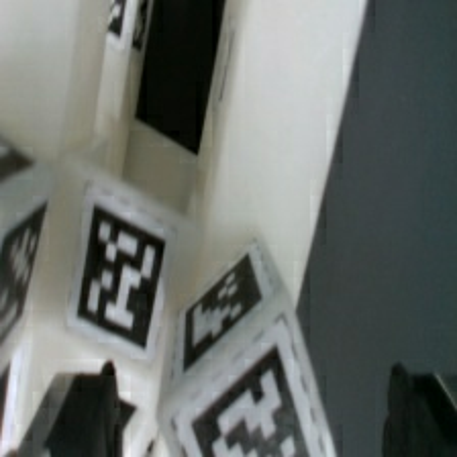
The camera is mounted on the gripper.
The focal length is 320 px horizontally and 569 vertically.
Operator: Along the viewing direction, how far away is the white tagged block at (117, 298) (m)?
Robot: Roughly 0.090 meters from the viewpoint.
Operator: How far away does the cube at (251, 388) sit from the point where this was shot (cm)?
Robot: The cube at (251, 388) sits about 6.4 centimeters away.
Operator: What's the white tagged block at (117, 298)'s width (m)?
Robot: Around 0.023 meters across.
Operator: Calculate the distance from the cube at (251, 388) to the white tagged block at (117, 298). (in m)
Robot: Roughly 0.044 meters in a straight line.
